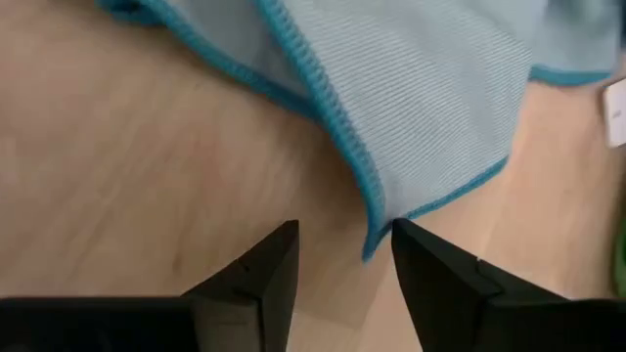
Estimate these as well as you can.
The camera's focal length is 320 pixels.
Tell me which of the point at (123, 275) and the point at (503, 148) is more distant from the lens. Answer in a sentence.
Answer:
The point at (503, 148) is more distant.
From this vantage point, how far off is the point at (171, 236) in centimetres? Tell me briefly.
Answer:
9.7 cm, roughly.
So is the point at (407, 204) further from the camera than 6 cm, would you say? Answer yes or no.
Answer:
yes
